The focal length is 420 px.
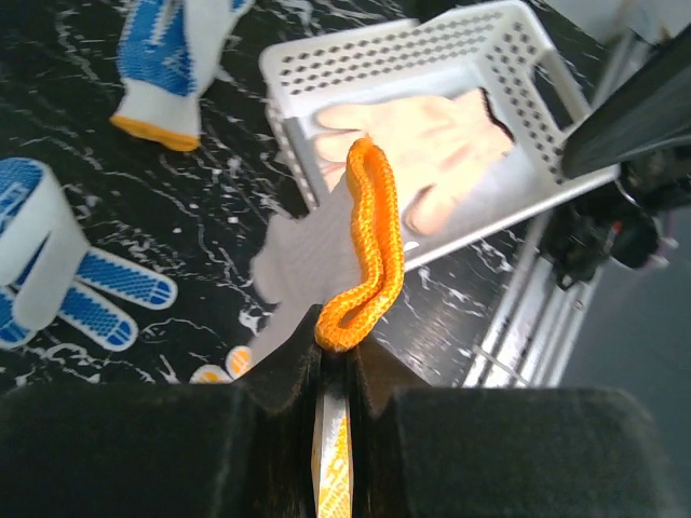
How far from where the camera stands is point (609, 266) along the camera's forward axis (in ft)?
1.56

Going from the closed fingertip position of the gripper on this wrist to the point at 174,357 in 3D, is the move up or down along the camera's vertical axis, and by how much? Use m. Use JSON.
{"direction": "down", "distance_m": 0.058}

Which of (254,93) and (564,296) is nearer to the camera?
(254,93)

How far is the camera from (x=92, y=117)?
37.4cm

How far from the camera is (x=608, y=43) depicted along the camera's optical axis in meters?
0.58

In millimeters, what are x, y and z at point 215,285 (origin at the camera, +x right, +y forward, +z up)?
(-105, 364, -19)

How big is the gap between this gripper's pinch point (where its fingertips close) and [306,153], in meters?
0.20

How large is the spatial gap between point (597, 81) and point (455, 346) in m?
0.42

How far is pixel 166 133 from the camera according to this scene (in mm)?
371

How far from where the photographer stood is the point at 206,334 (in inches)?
13.86

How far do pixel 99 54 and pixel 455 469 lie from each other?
0.48 metres

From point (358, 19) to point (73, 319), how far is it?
423 mm

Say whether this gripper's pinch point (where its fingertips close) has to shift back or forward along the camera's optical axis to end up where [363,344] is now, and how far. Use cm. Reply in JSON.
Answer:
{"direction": "back", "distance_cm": 4.5}

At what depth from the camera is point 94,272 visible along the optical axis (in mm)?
337

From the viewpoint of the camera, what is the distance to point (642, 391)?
44.5 cm

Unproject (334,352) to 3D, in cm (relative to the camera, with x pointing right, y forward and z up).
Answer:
(-0.1, 10.3, -2.2)

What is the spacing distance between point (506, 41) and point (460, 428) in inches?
20.60

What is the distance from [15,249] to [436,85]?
17.10 inches

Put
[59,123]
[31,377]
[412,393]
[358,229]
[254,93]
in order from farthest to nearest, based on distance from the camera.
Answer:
[254,93] → [59,123] → [31,377] → [358,229] → [412,393]

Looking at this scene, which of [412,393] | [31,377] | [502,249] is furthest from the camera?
[502,249]

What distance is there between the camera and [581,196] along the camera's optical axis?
47.0 centimetres

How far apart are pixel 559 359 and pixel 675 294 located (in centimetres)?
18.9

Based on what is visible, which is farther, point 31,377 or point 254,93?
point 254,93

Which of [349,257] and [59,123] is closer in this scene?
[349,257]

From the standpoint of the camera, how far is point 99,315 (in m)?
0.33

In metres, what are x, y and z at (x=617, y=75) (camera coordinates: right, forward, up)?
(0.377, 0.563, 0.253)

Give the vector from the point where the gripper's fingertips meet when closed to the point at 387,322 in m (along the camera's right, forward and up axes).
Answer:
(0.047, 0.245, -0.036)
